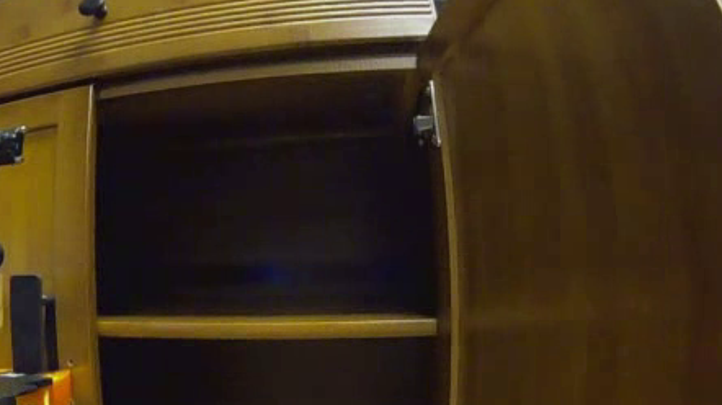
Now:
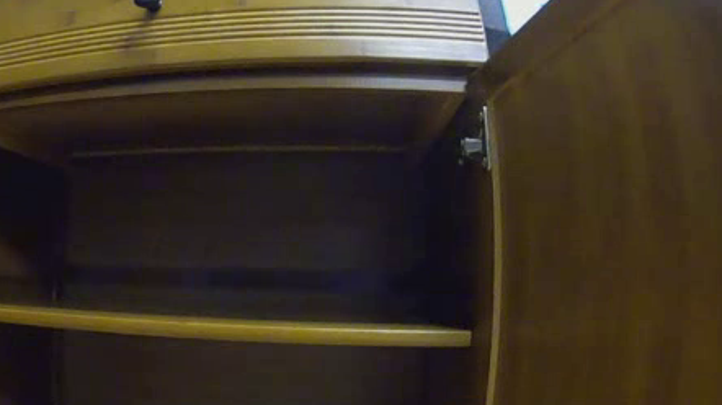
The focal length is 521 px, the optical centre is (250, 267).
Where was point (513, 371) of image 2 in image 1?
[473, 357]
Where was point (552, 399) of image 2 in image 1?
[509, 387]
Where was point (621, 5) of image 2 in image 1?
out of view
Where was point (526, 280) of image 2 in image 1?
[480, 259]
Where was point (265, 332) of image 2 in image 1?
[228, 327]
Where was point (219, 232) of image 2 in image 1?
[206, 230]
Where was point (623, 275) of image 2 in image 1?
[561, 248]
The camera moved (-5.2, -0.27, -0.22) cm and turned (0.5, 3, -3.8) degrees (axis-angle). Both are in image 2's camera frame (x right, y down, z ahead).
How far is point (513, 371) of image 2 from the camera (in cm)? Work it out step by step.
In image 1: (473, 357)
Lens distortion: too large to triangulate
Estimated depth ~ 29.8 cm
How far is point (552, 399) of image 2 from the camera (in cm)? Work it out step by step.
In image 1: (509, 387)
Lens distortion: too large to triangulate
Estimated depth ~ 24.6 cm
